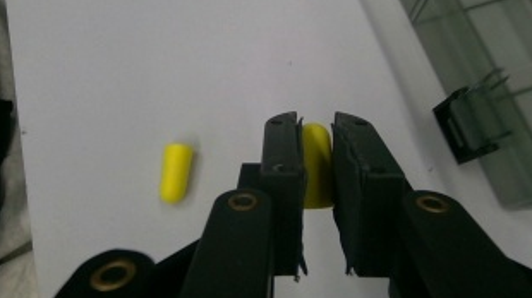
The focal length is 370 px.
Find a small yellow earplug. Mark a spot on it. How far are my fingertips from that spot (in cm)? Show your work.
Where the fingertips would meet: at (306, 136), depth: about 11.2 cm
Small yellow earplug: at (177, 151), depth: about 15.7 cm
Forward = object depth - fingertip depth = 15.7 - 11.2 = 4.5 cm
Right of the fingertips: about -5.1 cm
Down from the fingertips: about 0.9 cm
Distance = sqrt(forward^2 + right^2 + down^2) = sqrt(4.5^2 + (-5.1)^2 + 0.9^2) = 6.9 cm
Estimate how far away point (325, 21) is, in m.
0.188
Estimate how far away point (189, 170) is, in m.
0.161
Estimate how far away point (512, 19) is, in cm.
18.4
